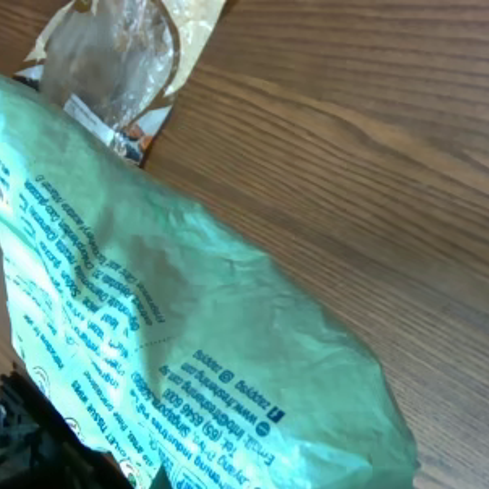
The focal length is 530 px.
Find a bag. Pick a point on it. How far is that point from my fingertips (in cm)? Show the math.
Where the fingertips would meet: pixel (237, 482), depth ≈ 9.5 cm
Bag: pixel (204, 378), depth ≈ 7.9 cm
Forward = object depth − fingertip depth = 7.9 − 9.5 = -1.6 cm
Right of the fingertips ≈ -0.5 cm
Down from the fingertips ≈ -2.2 cm
Straight-line distance = √(forward² + right² + down²) = √((-1.6)² + (-0.5)² + (-2.2)²) = 2.8 cm
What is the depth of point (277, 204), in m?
0.344
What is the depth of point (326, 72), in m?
0.309
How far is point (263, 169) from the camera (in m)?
0.346
